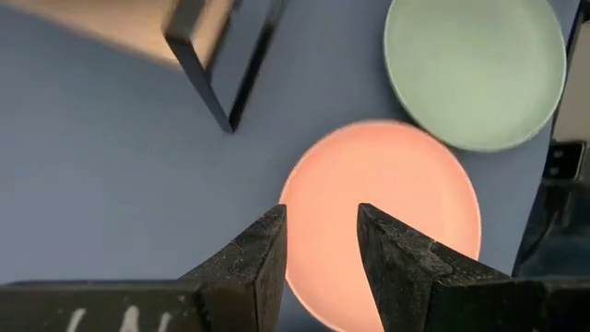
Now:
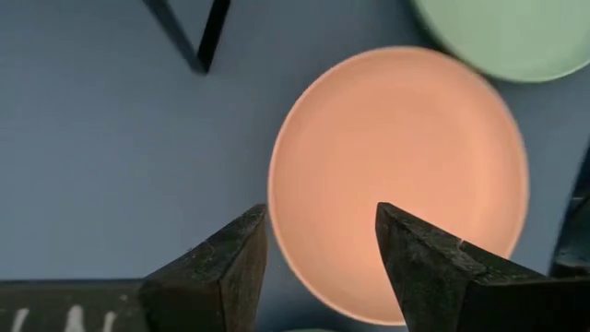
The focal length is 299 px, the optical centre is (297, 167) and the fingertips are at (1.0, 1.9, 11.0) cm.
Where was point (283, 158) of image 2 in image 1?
[290, 198]
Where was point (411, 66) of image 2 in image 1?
[390, 137]
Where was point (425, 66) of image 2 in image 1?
[402, 135]
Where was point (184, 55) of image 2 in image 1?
[217, 118]
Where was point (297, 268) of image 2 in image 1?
[298, 294]
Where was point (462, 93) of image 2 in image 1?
[429, 157]
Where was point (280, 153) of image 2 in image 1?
[288, 195]
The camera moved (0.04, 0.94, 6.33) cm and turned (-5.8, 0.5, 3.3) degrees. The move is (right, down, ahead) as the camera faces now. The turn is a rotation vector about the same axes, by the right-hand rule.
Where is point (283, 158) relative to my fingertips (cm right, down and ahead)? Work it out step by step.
Match in image 1: (290, 198)
Lens distortion: small, but there's too little parallax to triangulate reliably
Depth by eye ~ 19.8 cm
Right of the camera = (x - centre x) * depth / focal length = (283 - 297) * 19.8 / 299 = -0.9 cm
Down from the camera = (y - centre y) * depth / focal length = (158 - 167) * 19.8 / 299 = -0.6 cm
From the fingertips = (right, down, depth) - fingertips = (-0.9, -0.6, 19.8) - (1.0, 1.9, 11.0) = (-1.9, -2.5, 8.8) cm
Between the fingers? no
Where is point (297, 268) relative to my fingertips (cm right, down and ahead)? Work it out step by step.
Match in image 1: (298, 294)
Lens distortion: small
Without the rotation = (298, 294) rotated by (5.8, -0.5, -3.3) degrees = (302, 259)
Parallax in y = 259 - 268 = -9 px, too small to triangulate
Depth by eye ~ 19.1 cm
Right of the camera = (x - centre x) * depth / focal length = (297 - 297) * 19.1 / 299 = 0.0 cm
Down from the camera = (y - centre y) * depth / focal length = (268 - 167) * 19.1 / 299 = 6.5 cm
From the fingertips = (right, down, depth) - fingertips = (0.0, 6.5, 19.1) - (1.0, 1.9, 11.0) = (-1.0, 4.6, 8.1) cm
Between the fingers? no
